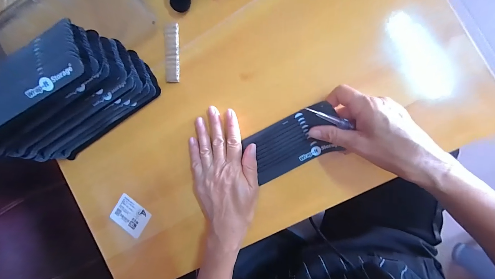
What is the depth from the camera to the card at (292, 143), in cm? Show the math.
Edge pixels: (242, 149), (334, 109)
Real size across the view ≈ 13.4 cm
Apparent size = √((334 - 242)² + (149 - 109)²) = 100 px
Focal length ≈ 210 px
Depth = focal length · real size / apparent size = 210 · 13.4 / 100 = 28.1 cm
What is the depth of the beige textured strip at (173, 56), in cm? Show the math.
Edge pixels: (171, 23), (173, 83)
Real size across the view ≈ 8.7 cm
Apparent size = √((173 - 171)² + (83 - 23)²) = 60 px
Depth = focal length · real size / apparent size = 210 · 8.7 / 60 = 30.4 cm
